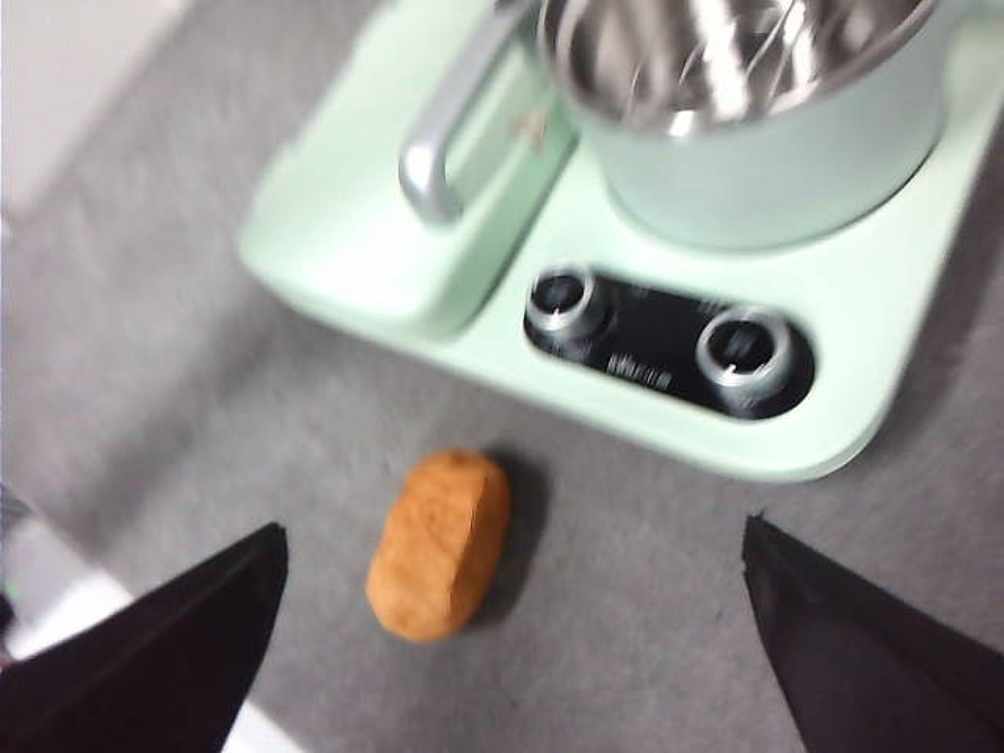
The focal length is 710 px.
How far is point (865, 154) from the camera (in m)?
0.263
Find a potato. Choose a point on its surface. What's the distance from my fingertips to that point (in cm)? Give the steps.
Where the fingertips would meet: pixel (520, 544), depth ≈ 12.3 cm
Potato: pixel (436, 556), depth ≈ 31.8 cm
Forward = object depth − fingertip depth = 31.8 − 12.3 = 19.5 cm
Right of the fingertips ≈ -3.6 cm
Down from the fingertips ≈ 5.2 cm
Distance = √(forward² + right² + down²) = √(19.5² + (-3.6)² + 5.2²) = 20.5 cm
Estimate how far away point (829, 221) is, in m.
0.291
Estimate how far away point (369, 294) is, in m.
0.352
